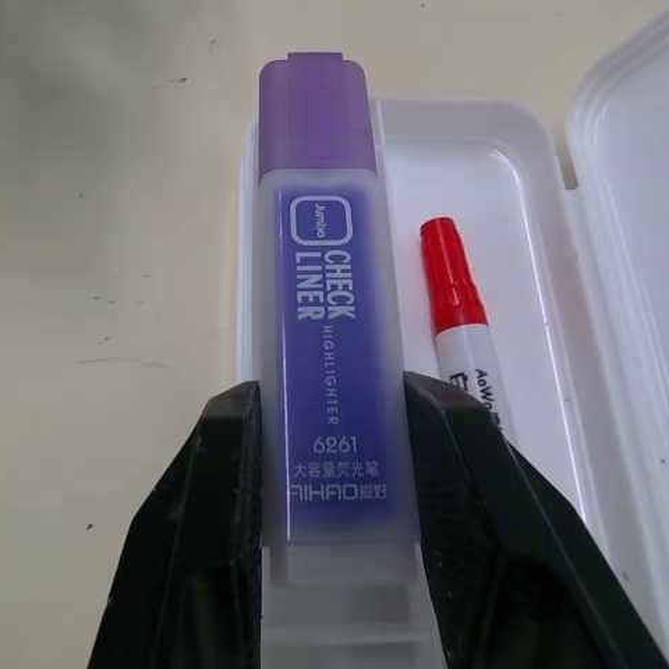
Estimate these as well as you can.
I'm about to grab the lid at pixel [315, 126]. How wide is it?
0.9 in
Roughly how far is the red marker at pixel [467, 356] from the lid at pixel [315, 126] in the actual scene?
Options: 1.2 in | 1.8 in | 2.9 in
2.9 in
